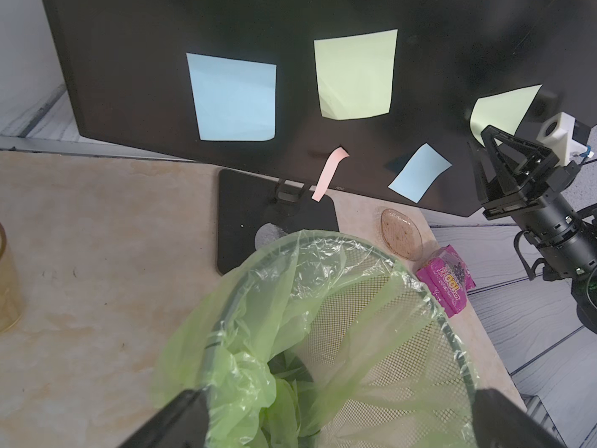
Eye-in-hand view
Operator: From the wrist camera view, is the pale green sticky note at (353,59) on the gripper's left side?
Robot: no
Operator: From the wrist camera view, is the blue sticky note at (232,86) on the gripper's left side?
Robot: yes
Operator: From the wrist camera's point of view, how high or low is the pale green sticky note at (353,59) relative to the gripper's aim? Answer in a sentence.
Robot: To bring the jaws onto the pale green sticky note at (353,59) vertically in the wrist view, the gripper should travel 10.1 centimeters up.
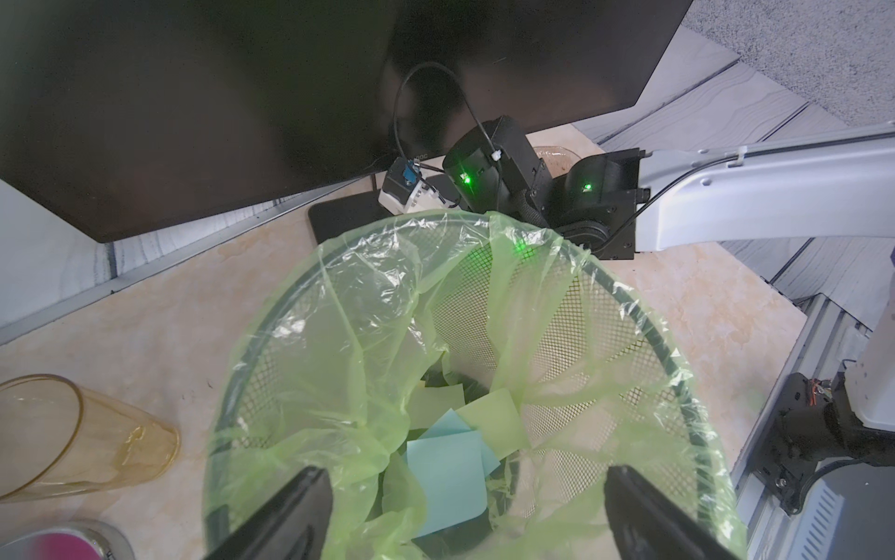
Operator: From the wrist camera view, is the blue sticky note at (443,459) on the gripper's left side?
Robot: yes
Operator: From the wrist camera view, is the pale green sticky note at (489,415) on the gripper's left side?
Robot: no
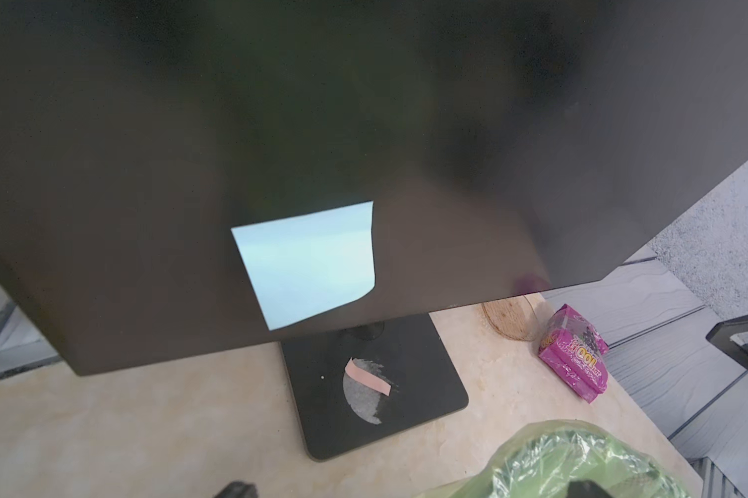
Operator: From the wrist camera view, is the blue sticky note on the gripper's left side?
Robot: yes
